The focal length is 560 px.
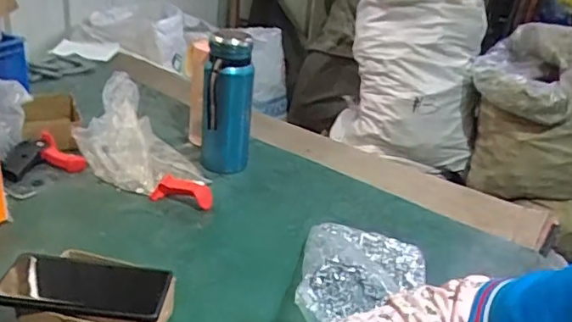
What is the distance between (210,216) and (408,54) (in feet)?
2.535

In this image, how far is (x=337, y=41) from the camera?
1.431 metres

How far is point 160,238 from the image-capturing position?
0.690 meters

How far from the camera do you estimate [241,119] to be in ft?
2.663

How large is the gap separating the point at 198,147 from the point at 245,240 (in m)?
0.224

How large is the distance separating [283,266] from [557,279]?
0.477 metres

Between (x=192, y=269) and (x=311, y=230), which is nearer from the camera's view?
(x=192, y=269)

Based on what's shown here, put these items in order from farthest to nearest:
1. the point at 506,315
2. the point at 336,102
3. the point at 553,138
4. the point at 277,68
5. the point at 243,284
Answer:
the point at 336,102
the point at 277,68
the point at 553,138
the point at 243,284
the point at 506,315

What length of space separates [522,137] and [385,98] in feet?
1.231

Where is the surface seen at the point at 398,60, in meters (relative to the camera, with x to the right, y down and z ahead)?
(0.277, -0.248, 1.370)

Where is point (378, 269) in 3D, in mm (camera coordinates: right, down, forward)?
(122, 144, 733)

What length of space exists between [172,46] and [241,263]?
2.191 feet

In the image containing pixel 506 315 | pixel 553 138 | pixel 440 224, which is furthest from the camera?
pixel 553 138

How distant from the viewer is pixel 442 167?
179.4 cm

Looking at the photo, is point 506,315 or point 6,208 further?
point 6,208

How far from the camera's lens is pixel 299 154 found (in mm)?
1011

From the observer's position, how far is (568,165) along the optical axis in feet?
4.461

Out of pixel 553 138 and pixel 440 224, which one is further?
pixel 553 138

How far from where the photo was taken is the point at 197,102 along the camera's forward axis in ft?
2.748

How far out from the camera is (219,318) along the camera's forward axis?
1.950 feet

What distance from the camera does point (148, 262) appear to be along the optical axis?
0.677 meters

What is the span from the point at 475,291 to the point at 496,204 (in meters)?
0.712

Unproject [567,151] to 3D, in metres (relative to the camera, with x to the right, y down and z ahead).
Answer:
(0.664, -0.023, 1.314)
